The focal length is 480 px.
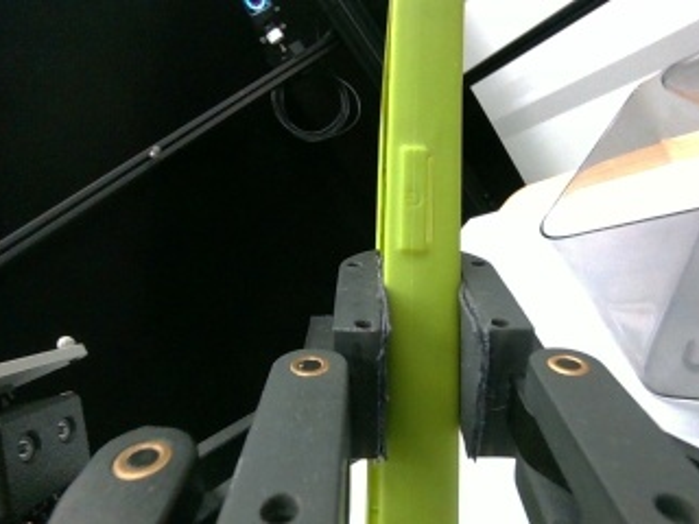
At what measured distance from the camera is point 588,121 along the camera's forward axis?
140.9 centimetres

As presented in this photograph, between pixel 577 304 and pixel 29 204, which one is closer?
pixel 577 304

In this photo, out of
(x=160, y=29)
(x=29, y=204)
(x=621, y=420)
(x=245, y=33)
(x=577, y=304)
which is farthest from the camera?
(x=245, y=33)

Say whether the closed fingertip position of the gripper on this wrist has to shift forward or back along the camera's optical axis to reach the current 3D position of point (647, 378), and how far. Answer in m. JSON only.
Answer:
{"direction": "forward", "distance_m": 0.104}

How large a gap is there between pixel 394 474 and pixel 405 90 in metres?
0.074

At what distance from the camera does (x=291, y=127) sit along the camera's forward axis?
1376 mm

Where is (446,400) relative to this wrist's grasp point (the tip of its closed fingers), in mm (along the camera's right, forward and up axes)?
(4, -23, -18)

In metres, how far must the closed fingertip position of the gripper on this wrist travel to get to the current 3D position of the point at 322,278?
1.280

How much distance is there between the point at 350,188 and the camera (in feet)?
4.751

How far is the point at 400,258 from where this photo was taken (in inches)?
3.59

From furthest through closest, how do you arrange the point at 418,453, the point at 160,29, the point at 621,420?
the point at 160,29
the point at 418,453
the point at 621,420

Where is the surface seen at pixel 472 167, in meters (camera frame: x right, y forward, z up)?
(0.394, 1.493, 0.303)

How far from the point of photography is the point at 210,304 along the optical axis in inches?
49.49

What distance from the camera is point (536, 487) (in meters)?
0.066

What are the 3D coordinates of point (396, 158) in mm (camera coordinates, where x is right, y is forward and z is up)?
(9, 93, 20)

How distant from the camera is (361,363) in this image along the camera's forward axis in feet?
0.255

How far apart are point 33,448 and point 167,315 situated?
110.9 cm

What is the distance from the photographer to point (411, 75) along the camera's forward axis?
0.093 metres

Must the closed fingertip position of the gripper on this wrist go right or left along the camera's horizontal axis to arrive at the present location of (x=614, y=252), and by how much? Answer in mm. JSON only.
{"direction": "right", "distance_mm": 89}

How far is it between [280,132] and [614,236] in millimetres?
1282

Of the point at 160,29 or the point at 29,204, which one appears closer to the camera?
the point at 29,204

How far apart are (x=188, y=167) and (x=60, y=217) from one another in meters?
0.317

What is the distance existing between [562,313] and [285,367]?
0.952ft

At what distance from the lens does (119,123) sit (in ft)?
3.863

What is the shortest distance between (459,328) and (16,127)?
1.301 m

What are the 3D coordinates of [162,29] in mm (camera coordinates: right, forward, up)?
(-476, 1229, 596)
